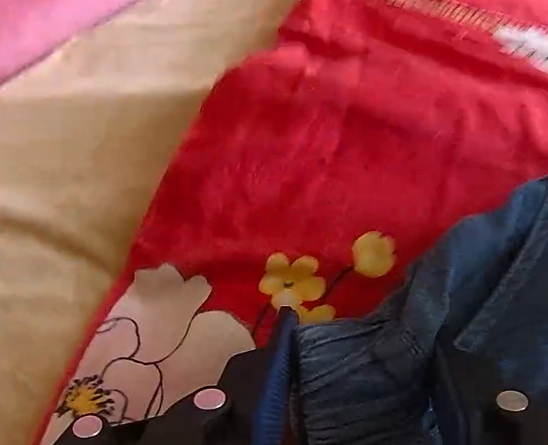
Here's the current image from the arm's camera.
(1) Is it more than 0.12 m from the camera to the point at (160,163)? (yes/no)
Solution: Yes.
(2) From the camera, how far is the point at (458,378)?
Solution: 0.079 m.
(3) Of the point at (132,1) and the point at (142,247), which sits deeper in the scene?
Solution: The point at (132,1).
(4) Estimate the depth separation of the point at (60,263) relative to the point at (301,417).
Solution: 0.075 m.
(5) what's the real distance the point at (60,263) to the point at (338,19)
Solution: 0.249 m.
